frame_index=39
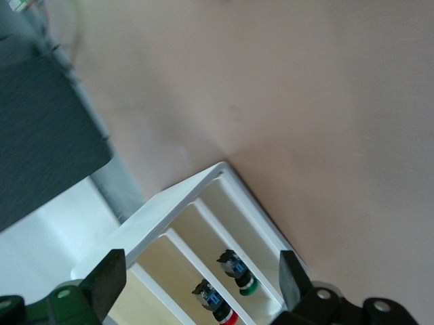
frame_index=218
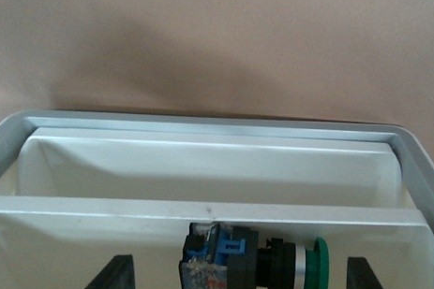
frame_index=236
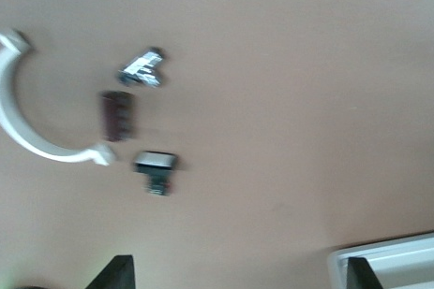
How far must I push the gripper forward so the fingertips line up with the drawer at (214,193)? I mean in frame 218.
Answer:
10.8 centimetres.
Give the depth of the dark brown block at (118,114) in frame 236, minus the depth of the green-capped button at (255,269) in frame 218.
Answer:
26.8 centimetres.
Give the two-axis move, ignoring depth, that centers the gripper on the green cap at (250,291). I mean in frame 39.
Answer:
Right: 6.3 centimetres / down: 17.8 centimetres.
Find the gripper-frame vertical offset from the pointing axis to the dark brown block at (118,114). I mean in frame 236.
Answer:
Up: 6.9 centimetres.
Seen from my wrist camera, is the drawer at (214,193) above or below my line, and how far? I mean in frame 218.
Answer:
Up: 1.4 centimetres.
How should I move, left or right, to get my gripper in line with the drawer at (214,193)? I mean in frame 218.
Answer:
Left.
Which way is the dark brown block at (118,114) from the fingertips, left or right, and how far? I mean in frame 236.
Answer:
Left: 17.2 centimetres.
